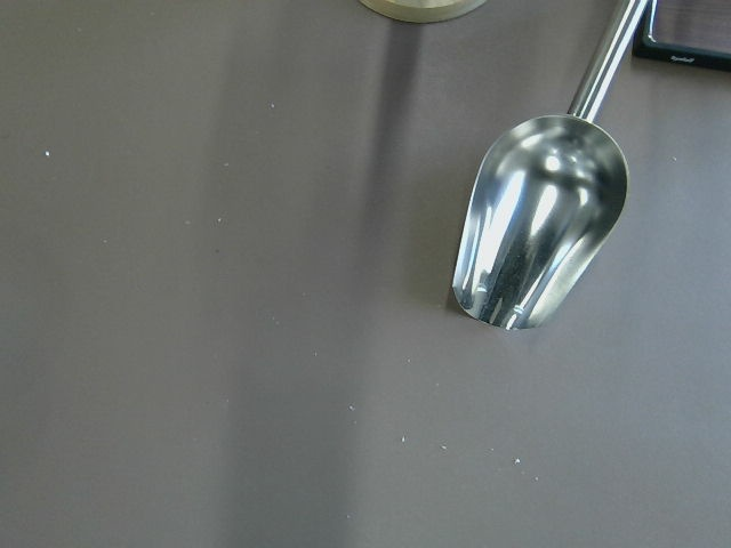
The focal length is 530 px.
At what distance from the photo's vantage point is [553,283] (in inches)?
13.88

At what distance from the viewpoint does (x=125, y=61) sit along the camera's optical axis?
408mm

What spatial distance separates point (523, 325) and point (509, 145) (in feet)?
0.40

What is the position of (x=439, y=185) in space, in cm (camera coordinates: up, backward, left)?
(6.4, -38.7, -5.3)

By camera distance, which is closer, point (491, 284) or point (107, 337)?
point (491, 284)

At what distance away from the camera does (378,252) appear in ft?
1.26

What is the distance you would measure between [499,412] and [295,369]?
0.485 feet

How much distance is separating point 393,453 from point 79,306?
25.5 cm

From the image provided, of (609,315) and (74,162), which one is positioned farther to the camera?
(74,162)

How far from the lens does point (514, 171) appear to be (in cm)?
35.6

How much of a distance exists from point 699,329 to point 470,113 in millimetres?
223

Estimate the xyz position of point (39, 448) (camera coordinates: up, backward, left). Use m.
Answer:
(-0.129, -0.384, 0.239)

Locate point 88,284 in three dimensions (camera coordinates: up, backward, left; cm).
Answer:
(-0.9, -39.4, 20.8)

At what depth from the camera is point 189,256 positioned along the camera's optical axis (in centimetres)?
39.2

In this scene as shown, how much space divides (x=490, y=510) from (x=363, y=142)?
0.911 ft

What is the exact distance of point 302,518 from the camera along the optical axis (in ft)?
1.22

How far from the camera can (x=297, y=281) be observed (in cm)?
38.6

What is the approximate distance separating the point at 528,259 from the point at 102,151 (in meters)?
0.33

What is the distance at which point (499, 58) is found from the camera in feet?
1.29

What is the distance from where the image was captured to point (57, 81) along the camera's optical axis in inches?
16.10

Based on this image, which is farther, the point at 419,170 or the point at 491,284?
the point at 419,170
